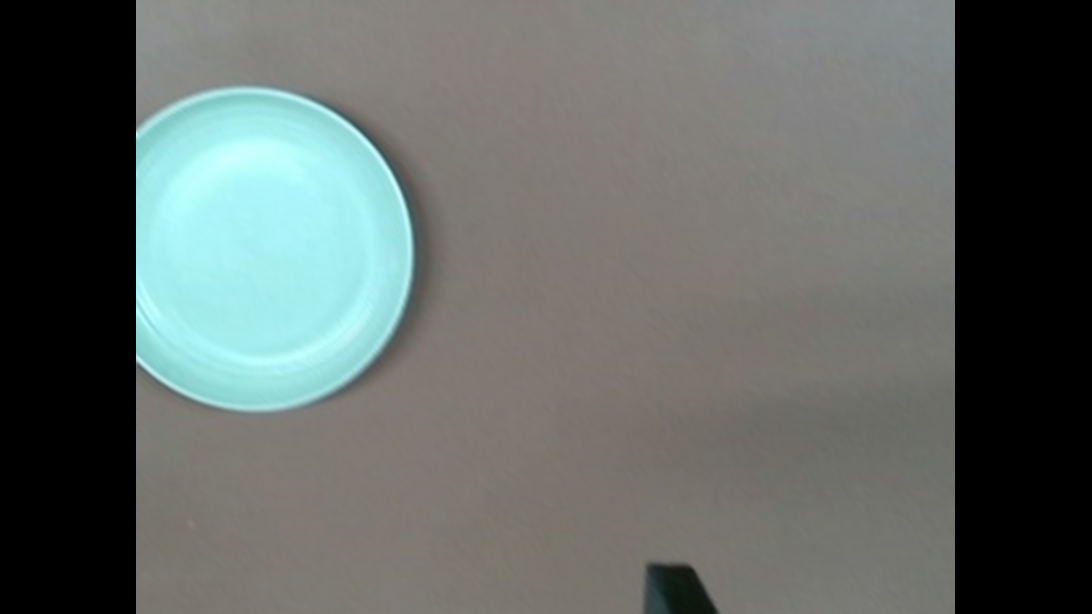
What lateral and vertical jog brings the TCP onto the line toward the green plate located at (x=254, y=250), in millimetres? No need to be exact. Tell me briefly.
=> Move 100 mm left and 3 mm up.
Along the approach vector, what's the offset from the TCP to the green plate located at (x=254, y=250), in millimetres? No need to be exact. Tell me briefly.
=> 436 mm from the fingertips.
